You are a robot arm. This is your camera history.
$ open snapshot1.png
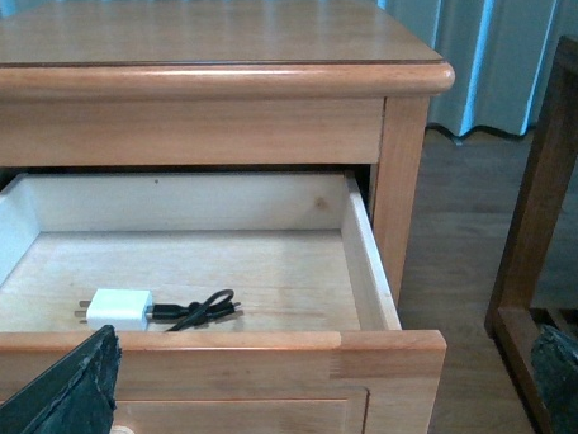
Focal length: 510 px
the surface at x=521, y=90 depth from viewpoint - 1608 millimetres
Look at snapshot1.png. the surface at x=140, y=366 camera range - 267 millimetres
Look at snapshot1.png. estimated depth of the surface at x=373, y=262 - 390 millimetres
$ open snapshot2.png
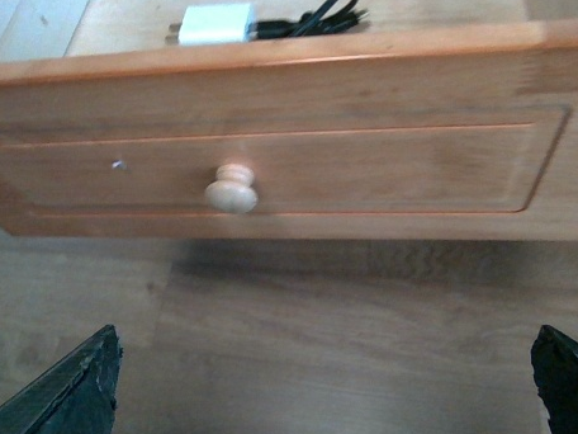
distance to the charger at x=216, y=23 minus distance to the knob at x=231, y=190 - 105 millimetres
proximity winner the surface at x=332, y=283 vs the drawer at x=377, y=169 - the drawer at x=377, y=169
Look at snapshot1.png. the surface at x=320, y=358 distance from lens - 267 millimetres
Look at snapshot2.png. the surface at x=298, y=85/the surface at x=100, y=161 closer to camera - the surface at x=298, y=85
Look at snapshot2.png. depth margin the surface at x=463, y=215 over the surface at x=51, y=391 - 194 millimetres
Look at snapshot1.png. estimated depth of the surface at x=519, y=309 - 823 millimetres
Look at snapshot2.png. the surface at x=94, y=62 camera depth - 209 millimetres
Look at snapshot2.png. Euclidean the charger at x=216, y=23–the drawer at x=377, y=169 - 178 millimetres
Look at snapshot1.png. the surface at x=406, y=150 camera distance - 450 millimetres
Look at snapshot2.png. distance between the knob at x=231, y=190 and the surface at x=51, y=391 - 172 millimetres
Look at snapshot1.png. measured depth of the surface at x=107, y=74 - 398 millimetres
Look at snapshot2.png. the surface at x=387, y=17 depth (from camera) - 350 millimetres
